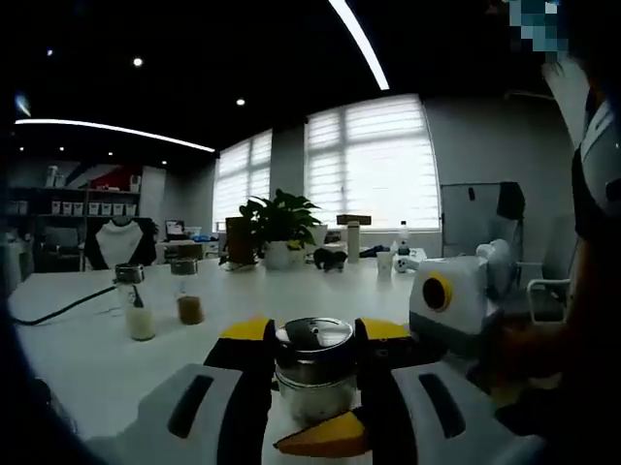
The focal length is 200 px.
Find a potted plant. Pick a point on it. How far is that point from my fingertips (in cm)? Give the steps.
Where the fingertips would meet: at (313, 309), depth ≈ 12.4 cm
Potted plant: at (281, 222), depth ≈ 91.1 cm
Ahead = object depth − fingertip depth = 91.1 − 12.4 = 78.7 cm
Right of the fingertips ≈ -15.7 cm
Down from the fingertips ≈ -8.8 cm
Distance = √(ahead² + right² + down²) = √(78.7² + (-15.7)² + (-8.8)²) = 80.7 cm
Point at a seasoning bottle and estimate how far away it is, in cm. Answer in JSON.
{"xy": [184, 268], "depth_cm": 30.4}
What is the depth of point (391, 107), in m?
2.17
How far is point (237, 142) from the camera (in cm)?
354.4
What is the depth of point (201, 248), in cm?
266.1
